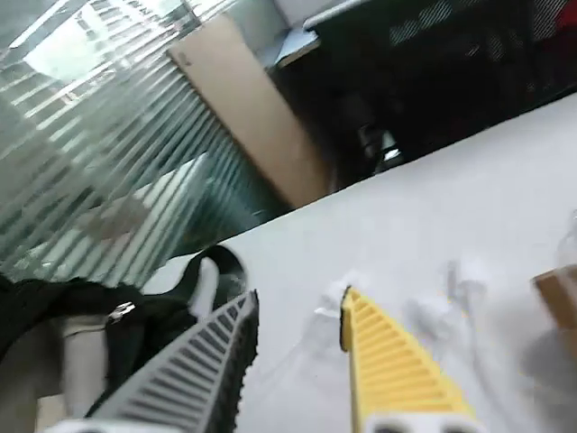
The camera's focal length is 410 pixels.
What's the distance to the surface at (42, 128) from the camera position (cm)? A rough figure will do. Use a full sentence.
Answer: From where the picture was taken, the surface at (42, 128) is about 88 cm away.
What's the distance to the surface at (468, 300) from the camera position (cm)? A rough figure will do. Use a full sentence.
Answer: From where the picture was taken, the surface at (468, 300) is about 31 cm away.
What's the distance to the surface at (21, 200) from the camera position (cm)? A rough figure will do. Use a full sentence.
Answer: From where the picture was taken, the surface at (21, 200) is about 79 cm away.
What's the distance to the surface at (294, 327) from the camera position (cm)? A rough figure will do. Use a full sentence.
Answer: From where the picture was taken, the surface at (294, 327) is about 40 cm away.
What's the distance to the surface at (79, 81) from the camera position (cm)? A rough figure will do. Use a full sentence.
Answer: From where the picture was taken, the surface at (79, 81) is about 99 cm away.
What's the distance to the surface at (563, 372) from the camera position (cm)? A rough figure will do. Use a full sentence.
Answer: From where the picture was taken, the surface at (563, 372) is about 24 cm away.
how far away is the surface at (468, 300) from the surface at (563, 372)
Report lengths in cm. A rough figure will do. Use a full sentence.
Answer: The estimated distance from the surface at (468, 300) to the surface at (563, 372) is 8 cm.
